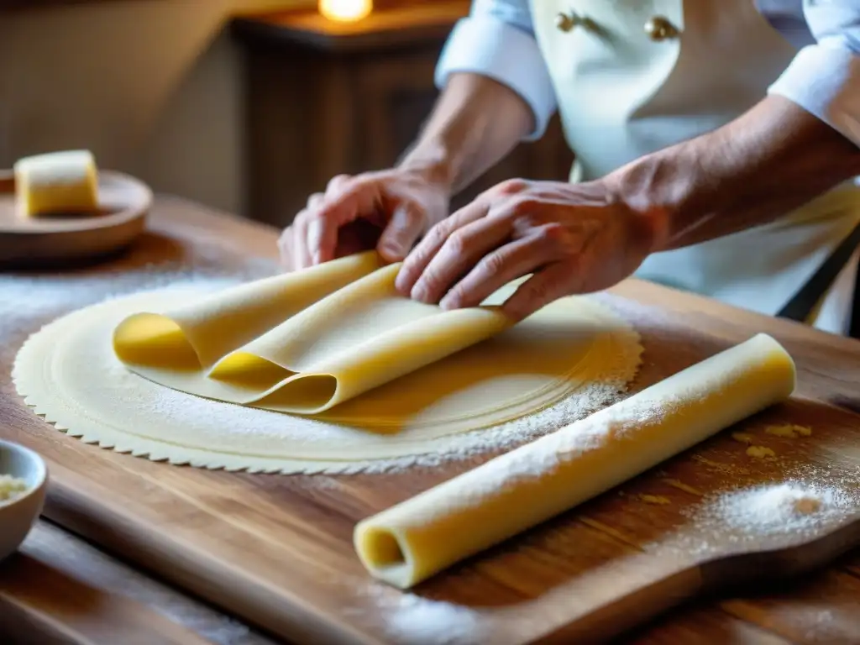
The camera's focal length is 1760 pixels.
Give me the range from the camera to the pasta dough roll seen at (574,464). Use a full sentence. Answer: In camera coordinates, the pasta dough roll seen at (574,464) has a depth of 39.3 inches.
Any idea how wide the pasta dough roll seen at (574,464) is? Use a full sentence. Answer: The breadth of the pasta dough roll seen at (574,464) is about 1.6 inches.
